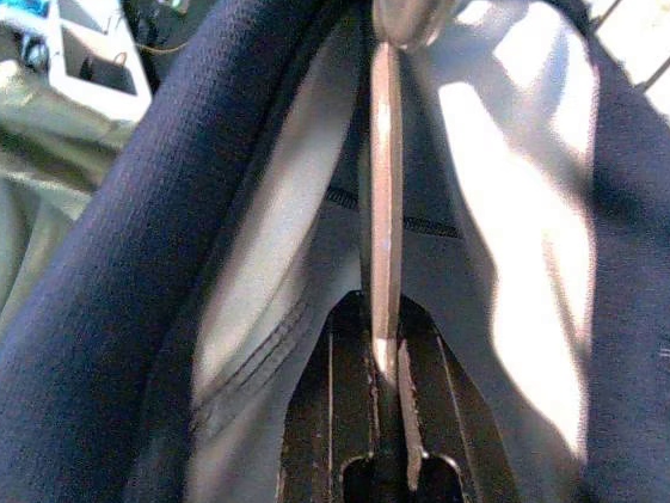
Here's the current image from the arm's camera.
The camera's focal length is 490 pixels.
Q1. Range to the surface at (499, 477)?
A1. 6.3 centimetres

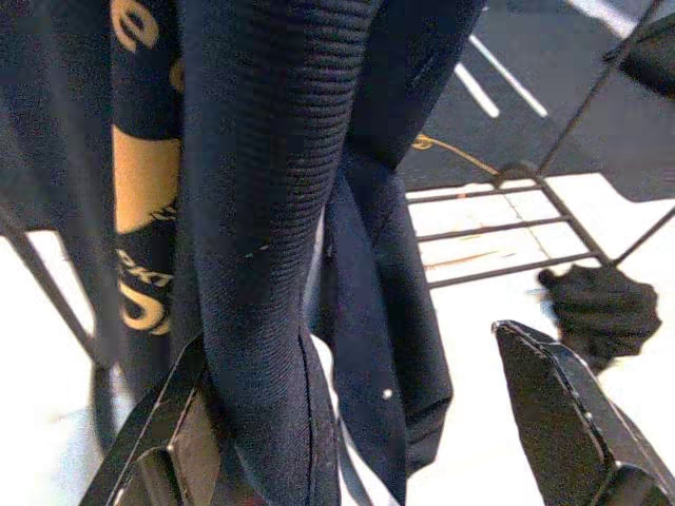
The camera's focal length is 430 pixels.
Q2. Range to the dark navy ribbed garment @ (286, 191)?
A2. 6.3 centimetres

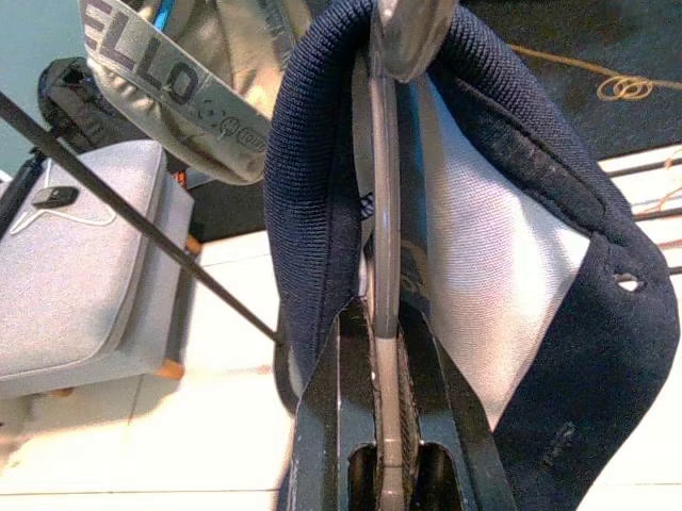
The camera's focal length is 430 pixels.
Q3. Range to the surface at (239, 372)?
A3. 99.6 centimetres

